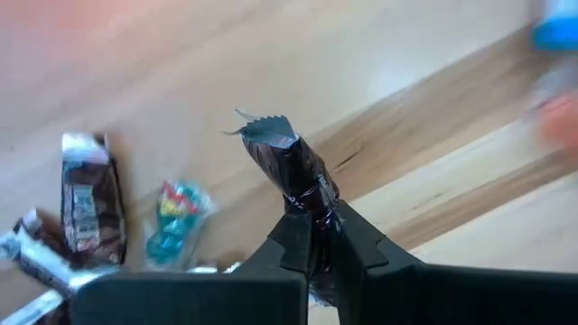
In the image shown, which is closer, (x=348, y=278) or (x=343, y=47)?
(x=348, y=278)

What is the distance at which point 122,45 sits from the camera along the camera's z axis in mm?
141

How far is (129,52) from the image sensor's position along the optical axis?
14.2 centimetres

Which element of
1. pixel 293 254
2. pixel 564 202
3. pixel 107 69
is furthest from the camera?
pixel 564 202

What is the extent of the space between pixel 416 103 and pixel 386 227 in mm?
72

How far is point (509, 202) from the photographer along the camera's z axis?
0.17 meters

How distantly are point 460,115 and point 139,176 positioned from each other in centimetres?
17.5

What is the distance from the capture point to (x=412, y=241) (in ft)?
0.56

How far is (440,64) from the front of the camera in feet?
0.49

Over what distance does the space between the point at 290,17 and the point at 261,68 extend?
28 mm

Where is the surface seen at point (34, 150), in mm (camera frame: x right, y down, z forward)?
(-133, -8, 150)

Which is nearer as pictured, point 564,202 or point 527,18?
point 527,18

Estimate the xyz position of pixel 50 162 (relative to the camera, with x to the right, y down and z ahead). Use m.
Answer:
(-0.126, -0.001, 0.151)

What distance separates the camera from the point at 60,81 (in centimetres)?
14.3

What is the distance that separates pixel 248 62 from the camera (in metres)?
0.14

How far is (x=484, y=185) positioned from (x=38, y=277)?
0.831ft

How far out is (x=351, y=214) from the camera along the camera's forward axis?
0.297ft
